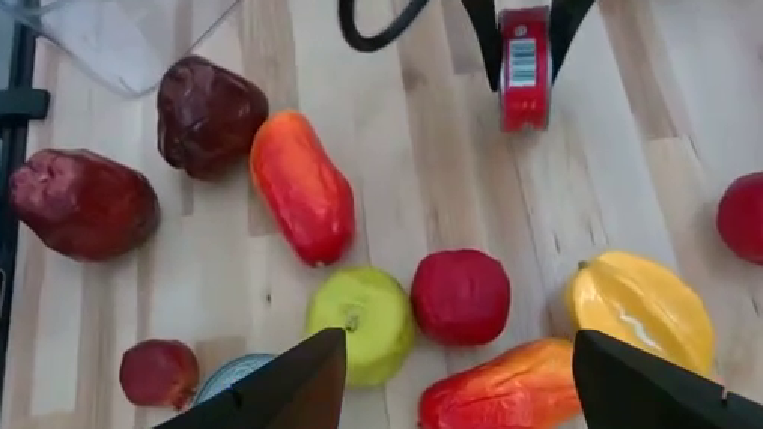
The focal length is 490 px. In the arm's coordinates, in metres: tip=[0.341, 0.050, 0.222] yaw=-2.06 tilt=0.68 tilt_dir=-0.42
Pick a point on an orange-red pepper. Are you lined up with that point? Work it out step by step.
Orange-red pepper: at (501, 395)
Spot straight below the gripper: (450, 396)
Error right in the image ≈ 0.029 m
Error up in the image ≈ 0.001 m
Image right, in the arm's axes = (cos(yaw), sin(yaw)) = (cos(-2.06), sin(-2.06)) = (-0.470, -0.883)
Image up, in the arm's axes = (-sin(yaw), cos(yaw)) = (0.883, -0.470)
Move = error right × image right + error up × image up = 0.029 × (-0.470, -0.883) + 0.001 × (0.883, -0.470) = (-0.013, -0.026) m
Goal = tip + move = (0.341, 0.050) + (-0.013, -0.026) = (0.328, 0.024) m
Distance to move = √((-0.013)² + (-0.026)²) = 0.029 m
Lined up (within 0.02 m)? 0.029 ≥ 0.02, so no
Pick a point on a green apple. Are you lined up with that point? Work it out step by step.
Green apple: at (358, 324)
Spot straight below the gripper: (450, 396)
Error right in the image ≈ -0.053 m
Error up in the image ≈ 0.041 m
Image right, in the arm's axes = (cos(yaw), sin(yaw)) = (cos(-2.06), sin(-2.06)) = (-0.470, -0.883)
Image up, in the arm's axes = (-sin(yaw), cos(yaw)) = (0.883, -0.470)
Move = error right × image right + error up × image up = -0.053 × (-0.470, -0.883) + 0.041 × (0.883, -0.470) = (0.061, 0.028) m
Goal = tip + move = (0.341, 0.050) + (0.061, 0.028) = (0.402, 0.078) m
Distance to move = √(0.061² + 0.028²) = 0.067 m
Lined up (within 0.02 m)? 0.067 ≥ 0.02, so no
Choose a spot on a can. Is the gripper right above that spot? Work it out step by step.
Can: at (524, 66)
Spot straight below the gripper: (450, 396)
Error right in the image ≈ 0.050 m
Error up in the image ≈ 0.200 m
Image right, in the arm's axes = (cos(yaw), sin(yaw)) = (cos(-2.06), sin(-2.06)) = (-0.470, -0.883)
Image up, in the arm's axes = (-sin(yaw), cos(yaw)) = (0.883, -0.470)
Move = error right × image right + error up × image up = 0.050 × (-0.470, -0.883) + 0.200 × (0.883, -0.470) = (0.153, -0.138) m
Goal = tip + move = (0.341, 0.050) + (0.153, -0.138) = (0.494, -0.088) m
Distance to move = √(0.153² + (-0.138)²) = 0.206 m
Lined up (within 0.02 m)? 0.206 ≥ 0.02, so no
